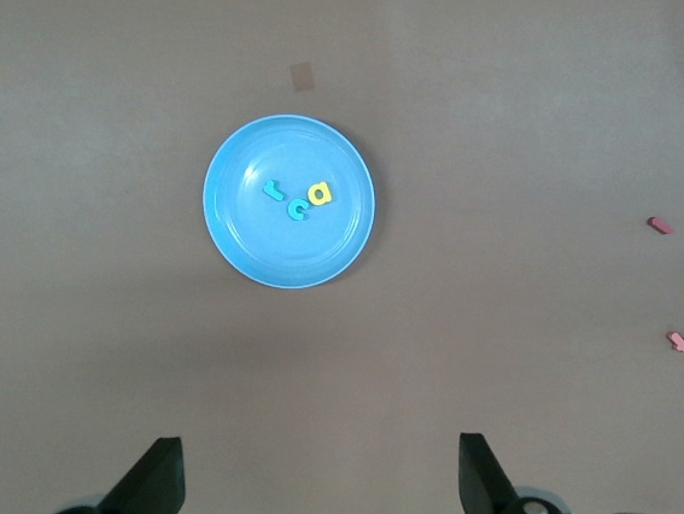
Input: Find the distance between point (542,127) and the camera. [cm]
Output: Close to 52.6cm.
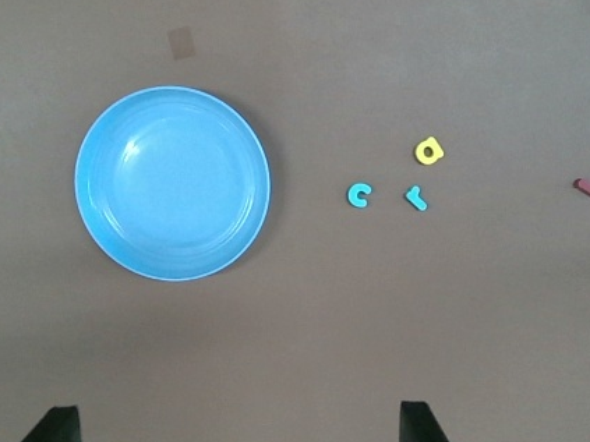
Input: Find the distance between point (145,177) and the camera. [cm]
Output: Close to 55.8cm.
